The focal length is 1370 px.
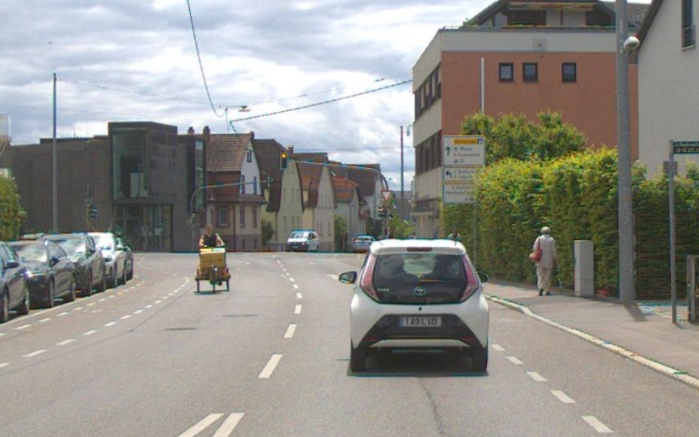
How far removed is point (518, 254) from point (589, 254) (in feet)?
29.7

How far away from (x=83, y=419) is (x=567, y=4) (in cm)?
5741

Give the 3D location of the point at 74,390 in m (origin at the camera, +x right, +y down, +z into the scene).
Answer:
(-2.81, 1.68, 14.39)

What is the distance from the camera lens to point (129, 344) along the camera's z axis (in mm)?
20667

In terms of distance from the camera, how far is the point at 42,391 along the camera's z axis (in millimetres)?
14298

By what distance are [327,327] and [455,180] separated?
24.0 meters

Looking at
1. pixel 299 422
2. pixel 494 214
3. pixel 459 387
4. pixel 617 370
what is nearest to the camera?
pixel 299 422

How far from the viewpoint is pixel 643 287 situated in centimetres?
2863

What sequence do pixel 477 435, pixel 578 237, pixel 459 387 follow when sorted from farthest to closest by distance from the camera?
pixel 578 237, pixel 459 387, pixel 477 435

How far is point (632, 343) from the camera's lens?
1914 centimetres

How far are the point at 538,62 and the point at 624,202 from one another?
36925 mm

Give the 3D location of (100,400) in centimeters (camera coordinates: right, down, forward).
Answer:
(-237, 166, 1339)

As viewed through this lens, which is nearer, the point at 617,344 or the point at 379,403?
the point at 379,403

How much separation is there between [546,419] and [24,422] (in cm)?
440

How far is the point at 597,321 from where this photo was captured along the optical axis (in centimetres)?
2416

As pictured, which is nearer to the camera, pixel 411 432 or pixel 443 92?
pixel 411 432

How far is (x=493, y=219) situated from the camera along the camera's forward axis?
42.2m

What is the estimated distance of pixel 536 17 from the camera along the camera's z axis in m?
67.5

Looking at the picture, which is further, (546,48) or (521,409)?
(546,48)

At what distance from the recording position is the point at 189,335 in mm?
22119

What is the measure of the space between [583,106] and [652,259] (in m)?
36.4

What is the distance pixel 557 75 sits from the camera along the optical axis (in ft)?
210

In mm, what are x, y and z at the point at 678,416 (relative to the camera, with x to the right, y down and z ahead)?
(2827, 1625, 11570)
